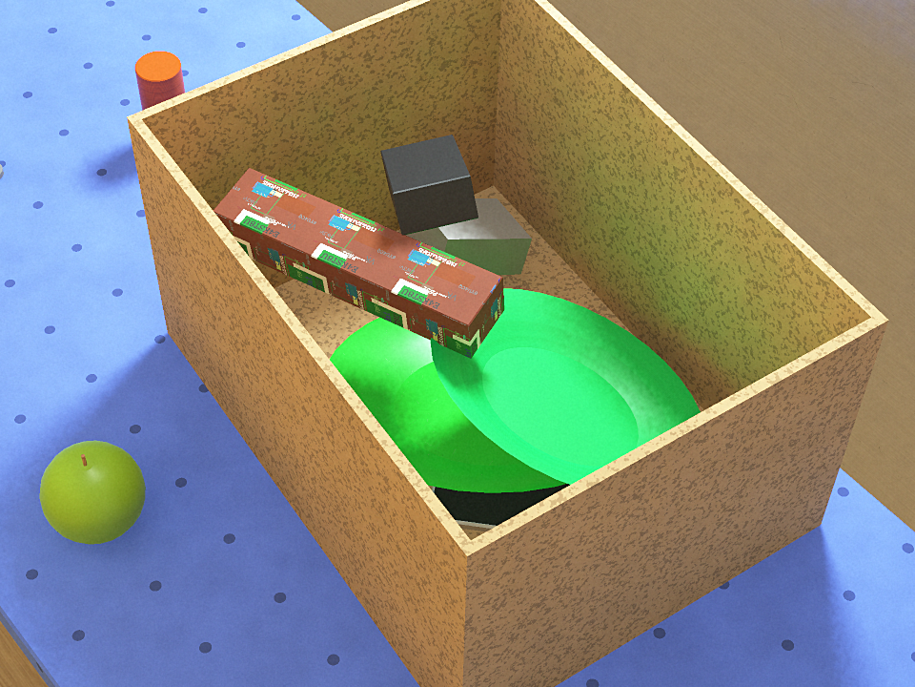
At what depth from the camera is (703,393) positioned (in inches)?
47.37

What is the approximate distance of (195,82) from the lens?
1.43 meters

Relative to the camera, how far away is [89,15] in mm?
1488

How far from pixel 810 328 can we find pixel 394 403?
30.5 centimetres

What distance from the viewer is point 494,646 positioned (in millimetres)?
976

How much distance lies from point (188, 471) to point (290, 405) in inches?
6.40

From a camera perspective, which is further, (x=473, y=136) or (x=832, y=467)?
(x=473, y=136)

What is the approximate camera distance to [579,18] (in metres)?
1.65

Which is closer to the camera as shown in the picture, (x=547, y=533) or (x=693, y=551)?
(x=547, y=533)

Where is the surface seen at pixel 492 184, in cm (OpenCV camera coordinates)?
(2.8, -12.9, 135.4)

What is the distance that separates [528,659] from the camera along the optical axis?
1019 mm

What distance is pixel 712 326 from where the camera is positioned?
3.778 feet

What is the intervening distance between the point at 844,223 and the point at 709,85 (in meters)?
0.18

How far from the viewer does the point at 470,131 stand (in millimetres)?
1291

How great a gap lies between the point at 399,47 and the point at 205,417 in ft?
0.98

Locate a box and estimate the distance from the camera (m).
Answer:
(363, 262), 1.075 m

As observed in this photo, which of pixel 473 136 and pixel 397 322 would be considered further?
pixel 473 136

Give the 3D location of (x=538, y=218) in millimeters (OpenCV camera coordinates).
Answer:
(64, -99, 1310)
